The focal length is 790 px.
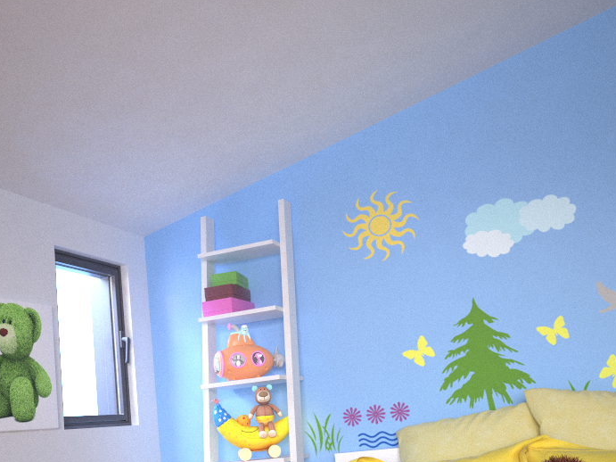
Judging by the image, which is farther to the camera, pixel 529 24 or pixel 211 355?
pixel 211 355

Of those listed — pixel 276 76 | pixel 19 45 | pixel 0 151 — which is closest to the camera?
pixel 19 45

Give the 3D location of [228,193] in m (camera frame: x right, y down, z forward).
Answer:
(-0.35, -0.16, 3.45)

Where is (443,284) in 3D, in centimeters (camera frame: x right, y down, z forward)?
(52, 21, 306)

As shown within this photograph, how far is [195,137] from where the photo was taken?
113 inches

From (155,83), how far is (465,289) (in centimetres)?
139

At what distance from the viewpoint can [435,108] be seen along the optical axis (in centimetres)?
321

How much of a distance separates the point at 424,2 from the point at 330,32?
315mm

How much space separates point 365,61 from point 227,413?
1.39 metres

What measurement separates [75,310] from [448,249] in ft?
4.88

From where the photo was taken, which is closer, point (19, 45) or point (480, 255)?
point (19, 45)

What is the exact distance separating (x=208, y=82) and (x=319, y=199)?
902 mm

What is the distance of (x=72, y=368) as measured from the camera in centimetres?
300

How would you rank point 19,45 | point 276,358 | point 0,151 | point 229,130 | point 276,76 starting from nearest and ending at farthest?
1. point 19,45
2. point 0,151
3. point 276,76
4. point 229,130
5. point 276,358

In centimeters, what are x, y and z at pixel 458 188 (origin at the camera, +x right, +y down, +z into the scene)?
(59, -16, 312)

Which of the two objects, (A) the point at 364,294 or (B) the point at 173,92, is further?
(A) the point at 364,294

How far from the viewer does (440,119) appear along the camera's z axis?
10.5ft

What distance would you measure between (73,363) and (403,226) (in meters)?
1.40

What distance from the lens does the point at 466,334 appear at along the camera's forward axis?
2.99m

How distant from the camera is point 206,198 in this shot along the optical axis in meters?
3.41

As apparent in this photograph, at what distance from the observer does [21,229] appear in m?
2.79

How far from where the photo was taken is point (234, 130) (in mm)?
2930

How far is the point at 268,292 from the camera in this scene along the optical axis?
3.31m
